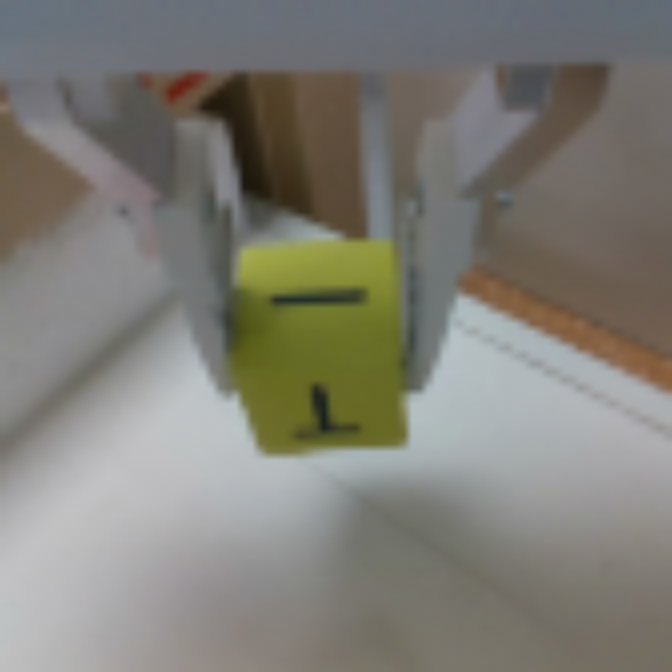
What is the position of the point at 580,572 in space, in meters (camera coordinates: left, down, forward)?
(-0.066, 0.066, 0.237)

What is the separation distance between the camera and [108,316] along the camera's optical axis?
0.293 m

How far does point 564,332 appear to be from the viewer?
42.4 cm

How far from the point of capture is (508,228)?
413mm

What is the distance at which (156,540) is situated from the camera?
25.3 centimetres

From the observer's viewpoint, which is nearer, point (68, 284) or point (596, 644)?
point (596, 644)

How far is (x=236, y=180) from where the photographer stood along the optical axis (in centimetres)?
31.9

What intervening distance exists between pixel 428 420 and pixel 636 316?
178 millimetres

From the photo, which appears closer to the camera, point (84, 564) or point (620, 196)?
point (84, 564)

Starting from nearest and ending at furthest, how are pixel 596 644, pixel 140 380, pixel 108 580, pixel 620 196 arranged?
pixel 596 644
pixel 108 580
pixel 140 380
pixel 620 196

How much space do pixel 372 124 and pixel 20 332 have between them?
0.626 feet

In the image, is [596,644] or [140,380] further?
[140,380]

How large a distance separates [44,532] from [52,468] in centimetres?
2.2

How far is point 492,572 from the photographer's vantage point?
0.784 feet

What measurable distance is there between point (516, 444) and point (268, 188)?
0.162 meters

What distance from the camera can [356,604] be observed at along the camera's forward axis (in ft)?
0.775

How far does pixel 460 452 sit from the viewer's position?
264 millimetres

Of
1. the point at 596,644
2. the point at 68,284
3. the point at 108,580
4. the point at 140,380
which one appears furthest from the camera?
the point at 140,380

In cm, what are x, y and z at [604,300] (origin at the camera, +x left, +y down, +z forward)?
(-12.6, -1.8, 41.1)

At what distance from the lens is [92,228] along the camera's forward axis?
0.265 meters

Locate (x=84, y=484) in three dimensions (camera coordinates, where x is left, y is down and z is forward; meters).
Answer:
(0.082, 0.047, 0.267)

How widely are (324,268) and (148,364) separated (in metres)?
0.123

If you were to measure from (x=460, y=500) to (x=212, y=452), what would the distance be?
0.263ft
